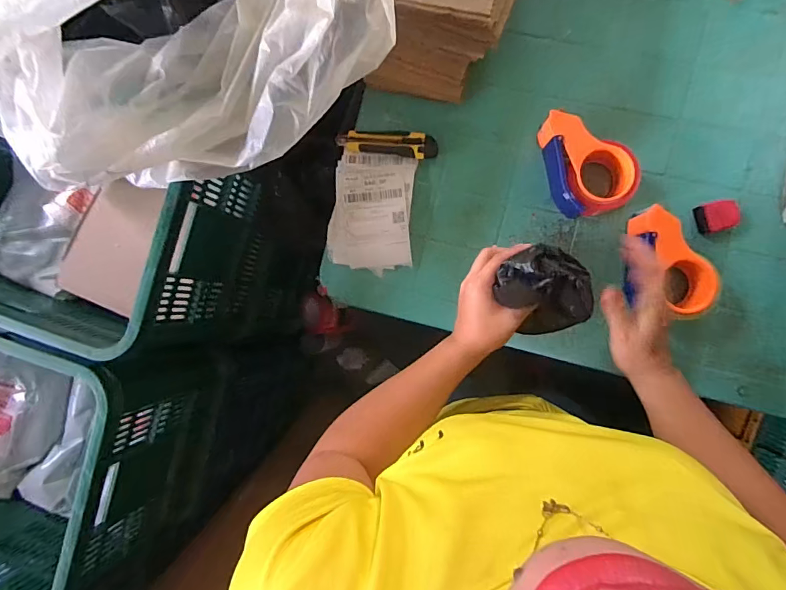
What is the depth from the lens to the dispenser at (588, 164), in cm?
63.0
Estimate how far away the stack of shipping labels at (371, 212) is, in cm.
67.3
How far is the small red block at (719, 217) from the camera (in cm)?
62.3
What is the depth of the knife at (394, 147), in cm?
67.0
